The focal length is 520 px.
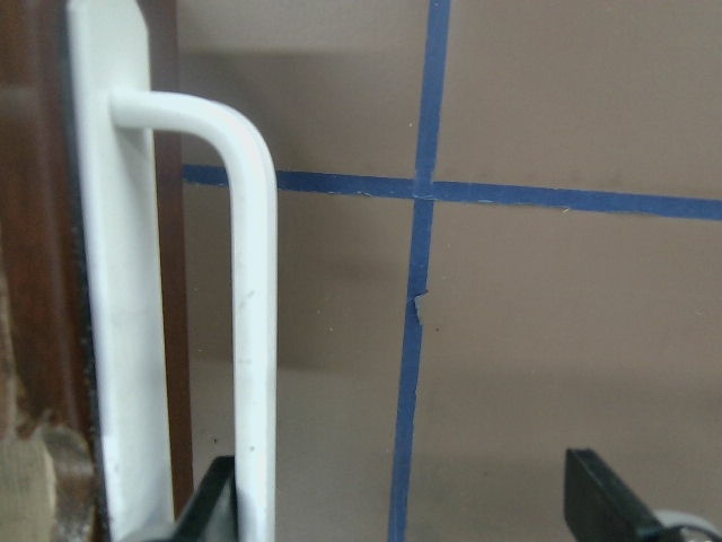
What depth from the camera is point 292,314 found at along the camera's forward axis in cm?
28.1

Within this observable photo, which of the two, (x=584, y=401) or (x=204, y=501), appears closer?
(x=204, y=501)

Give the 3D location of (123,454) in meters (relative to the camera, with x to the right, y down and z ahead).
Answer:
(-0.064, 0.049, 0.137)

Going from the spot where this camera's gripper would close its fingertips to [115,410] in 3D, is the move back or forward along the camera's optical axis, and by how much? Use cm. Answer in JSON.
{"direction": "back", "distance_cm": 2.7}

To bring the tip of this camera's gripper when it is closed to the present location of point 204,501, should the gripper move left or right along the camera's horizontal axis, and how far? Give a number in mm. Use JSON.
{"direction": "left", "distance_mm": 48}

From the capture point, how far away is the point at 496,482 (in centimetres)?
29.3

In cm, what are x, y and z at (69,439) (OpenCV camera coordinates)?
(-7.6, 4.4, 13.3)

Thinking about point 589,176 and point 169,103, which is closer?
point 169,103

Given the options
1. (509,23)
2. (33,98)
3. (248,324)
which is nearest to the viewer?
(33,98)

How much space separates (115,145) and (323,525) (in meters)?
0.261

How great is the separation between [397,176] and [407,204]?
0.015 meters

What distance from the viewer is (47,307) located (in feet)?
0.399

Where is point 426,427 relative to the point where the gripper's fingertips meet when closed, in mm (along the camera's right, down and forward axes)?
(22, 29, 130)

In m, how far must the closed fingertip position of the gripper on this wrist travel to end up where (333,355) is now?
0.129

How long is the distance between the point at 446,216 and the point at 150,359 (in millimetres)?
164

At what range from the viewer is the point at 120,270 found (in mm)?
130

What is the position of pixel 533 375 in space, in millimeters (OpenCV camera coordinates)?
(88, 57, 277)

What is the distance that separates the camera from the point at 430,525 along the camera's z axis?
0.303m

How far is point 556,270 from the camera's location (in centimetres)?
26.4

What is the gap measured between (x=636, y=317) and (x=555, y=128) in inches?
4.14

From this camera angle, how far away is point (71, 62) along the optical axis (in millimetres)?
116

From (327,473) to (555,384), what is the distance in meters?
0.138

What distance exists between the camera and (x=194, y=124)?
0.124 metres

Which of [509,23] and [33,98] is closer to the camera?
[33,98]

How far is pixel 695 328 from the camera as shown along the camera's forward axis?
0.867 ft

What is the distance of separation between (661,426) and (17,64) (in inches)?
12.33

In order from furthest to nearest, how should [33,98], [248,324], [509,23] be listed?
[509,23] → [248,324] → [33,98]
